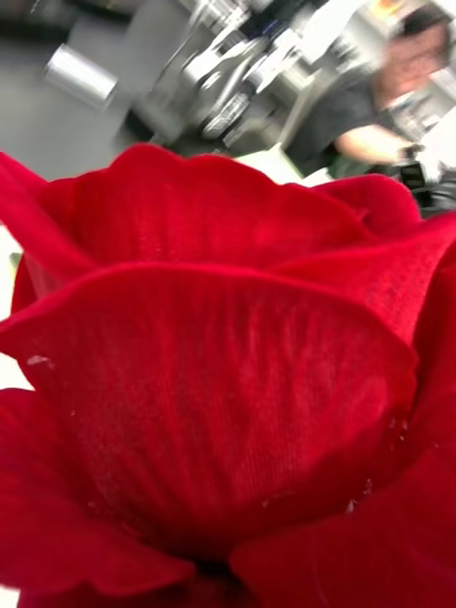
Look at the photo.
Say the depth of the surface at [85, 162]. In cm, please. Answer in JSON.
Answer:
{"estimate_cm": 191}
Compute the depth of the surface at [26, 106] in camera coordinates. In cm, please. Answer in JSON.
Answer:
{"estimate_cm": 190}
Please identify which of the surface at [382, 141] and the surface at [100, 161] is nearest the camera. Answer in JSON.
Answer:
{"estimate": "surface at [382, 141]"}
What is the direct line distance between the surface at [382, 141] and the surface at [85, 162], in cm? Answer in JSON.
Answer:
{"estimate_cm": 143}
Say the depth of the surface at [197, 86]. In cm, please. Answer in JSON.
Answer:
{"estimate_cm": 201}
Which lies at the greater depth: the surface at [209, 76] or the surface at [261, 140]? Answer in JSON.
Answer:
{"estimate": "surface at [261, 140]"}
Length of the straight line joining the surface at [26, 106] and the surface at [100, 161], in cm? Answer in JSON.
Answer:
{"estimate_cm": 44}
